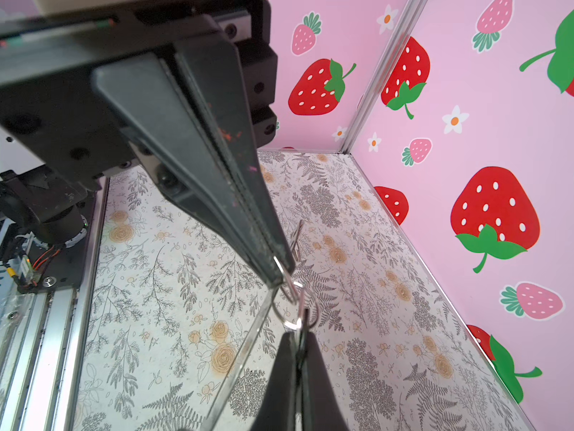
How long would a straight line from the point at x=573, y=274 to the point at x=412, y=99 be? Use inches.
20.1 in
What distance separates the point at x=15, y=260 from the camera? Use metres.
0.386 m
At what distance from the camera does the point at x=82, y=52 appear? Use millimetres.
73 mm
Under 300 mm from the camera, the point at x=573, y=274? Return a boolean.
false
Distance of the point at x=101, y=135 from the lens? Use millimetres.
98 mm
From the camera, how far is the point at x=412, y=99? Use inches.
26.2 in
